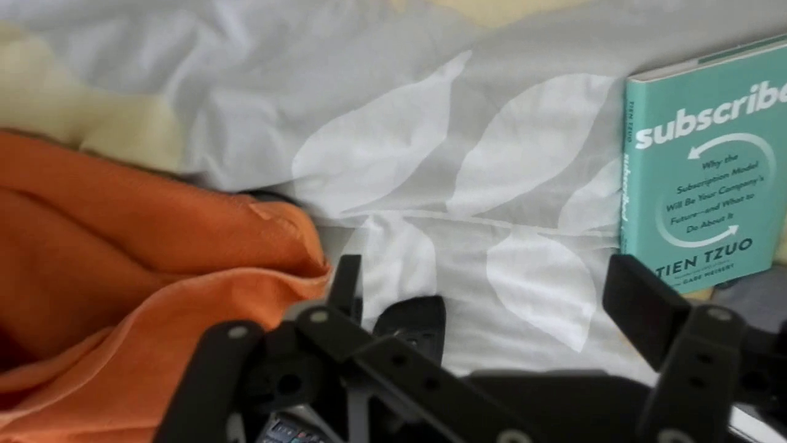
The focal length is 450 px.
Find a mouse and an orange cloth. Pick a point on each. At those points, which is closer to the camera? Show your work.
Mouse: at (414, 319), depth ~ 40.3 cm
Orange cloth: at (111, 247), depth ~ 31.9 cm
Compare the depths: 31.9 < 40.3
Closer: orange cloth
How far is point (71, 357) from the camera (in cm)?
27.3
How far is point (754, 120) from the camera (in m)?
0.37
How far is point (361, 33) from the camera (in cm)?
30.2
